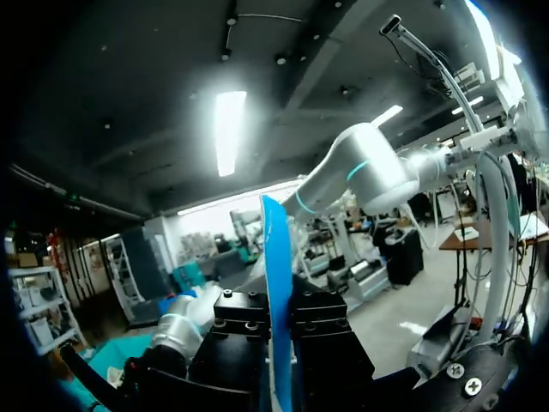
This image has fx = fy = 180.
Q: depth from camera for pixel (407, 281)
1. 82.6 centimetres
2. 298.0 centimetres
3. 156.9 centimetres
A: 3. 156.9 centimetres
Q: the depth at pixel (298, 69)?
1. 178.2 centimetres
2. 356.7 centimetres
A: 1. 178.2 centimetres
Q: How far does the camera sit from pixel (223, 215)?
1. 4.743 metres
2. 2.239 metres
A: 1. 4.743 metres
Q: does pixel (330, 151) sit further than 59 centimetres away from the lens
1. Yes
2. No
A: 2. No
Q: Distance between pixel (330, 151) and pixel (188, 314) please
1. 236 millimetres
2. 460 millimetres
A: 2. 460 millimetres
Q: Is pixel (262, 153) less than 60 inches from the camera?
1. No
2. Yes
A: 1. No
